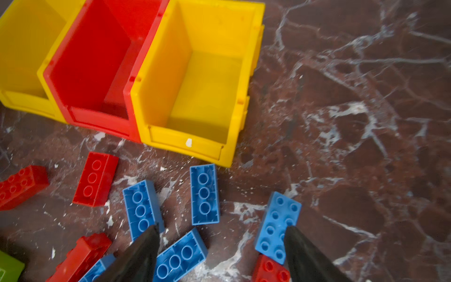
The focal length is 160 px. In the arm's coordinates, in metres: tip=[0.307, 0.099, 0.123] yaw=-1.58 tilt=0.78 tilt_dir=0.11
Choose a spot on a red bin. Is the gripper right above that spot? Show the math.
Red bin: at (93, 68)
Spot straight below the gripper: (228, 212)
Gap right in the picture ≈ -0.196 m
Gap up in the picture ≈ 0.193 m
Picture right, in the arm's axes = (cos(yaw), sin(yaw)) = (cos(-1.58), sin(-1.58)) = (-0.009, -1.000)
Picture up, in the arm's axes = (-sin(yaw), cos(yaw)) = (1.000, -0.009)
Move = gap right · picture right + gap up · picture up = -0.196 · (-0.009, -1.000) + 0.193 · (1.000, -0.009) = (0.195, 0.194) m
Goal = tip + move = (0.307, 0.099) + (0.195, 0.194) = (0.502, 0.293) m
Distance to move = √(0.195² + 0.194²) = 0.275 m
Lined up (within 0.02 m)? 0.275 ≥ 0.02, so no
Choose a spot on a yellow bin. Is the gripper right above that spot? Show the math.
Yellow bin: at (190, 98)
Spot straight below the gripper: (228, 212)
Gap right in the picture ≈ -0.054 m
Gap up in the picture ≈ 0.156 m
Picture right, in the arm's axes = (cos(yaw), sin(yaw)) = (cos(-1.58), sin(-1.58)) = (-0.009, -1.000)
Picture up, in the arm's axes = (-sin(yaw), cos(yaw)) = (1.000, -0.009)
Move = gap right · picture right + gap up · picture up = -0.054 · (-0.009, -1.000) + 0.156 · (1.000, -0.009) = (0.156, 0.053) m
Goal = tip + move = (0.307, 0.099) + (0.156, 0.053) = (0.463, 0.152) m
Distance to move = √(0.156² + 0.053²) = 0.165 m
Lined up (within 0.02 m)? 0.165 ≥ 0.02, so no
